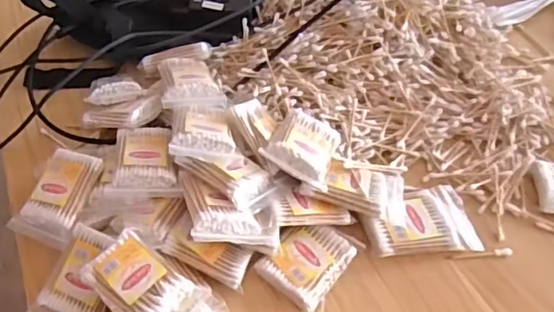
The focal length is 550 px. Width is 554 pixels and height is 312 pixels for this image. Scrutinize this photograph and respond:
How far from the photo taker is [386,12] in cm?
61.3

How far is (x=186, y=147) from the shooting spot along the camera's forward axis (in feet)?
1.561

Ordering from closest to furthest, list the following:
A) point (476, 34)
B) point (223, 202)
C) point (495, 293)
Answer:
point (223, 202) < point (495, 293) < point (476, 34)

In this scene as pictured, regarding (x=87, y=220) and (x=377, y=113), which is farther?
(x=377, y=113)

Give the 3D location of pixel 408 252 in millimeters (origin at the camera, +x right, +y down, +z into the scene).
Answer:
(109, 82, 520)

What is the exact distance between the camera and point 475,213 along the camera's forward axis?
56.5cm

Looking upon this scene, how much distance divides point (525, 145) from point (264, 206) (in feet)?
0.927

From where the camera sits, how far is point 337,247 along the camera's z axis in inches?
20.07

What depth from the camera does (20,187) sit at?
1.689 feet

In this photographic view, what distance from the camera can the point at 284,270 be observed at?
1.598ft

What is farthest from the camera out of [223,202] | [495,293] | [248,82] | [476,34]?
[476,34]

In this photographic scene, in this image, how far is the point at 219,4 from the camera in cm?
63.6

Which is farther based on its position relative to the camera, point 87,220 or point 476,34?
point 476,34

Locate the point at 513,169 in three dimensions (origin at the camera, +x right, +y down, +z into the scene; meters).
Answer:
(0.222, 0.009, 0.588)

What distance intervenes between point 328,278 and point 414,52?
276 mm

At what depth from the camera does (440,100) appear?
2.031 ft

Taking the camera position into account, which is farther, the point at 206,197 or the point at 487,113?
the point at 487,113

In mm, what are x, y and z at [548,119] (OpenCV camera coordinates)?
(271, -40, 622)

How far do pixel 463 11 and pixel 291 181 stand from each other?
29.9cm

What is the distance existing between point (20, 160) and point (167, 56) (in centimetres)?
19.2

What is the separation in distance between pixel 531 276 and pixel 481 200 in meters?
0.077

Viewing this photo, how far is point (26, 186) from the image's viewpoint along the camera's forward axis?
51.6 centimetres

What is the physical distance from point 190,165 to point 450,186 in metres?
0.253
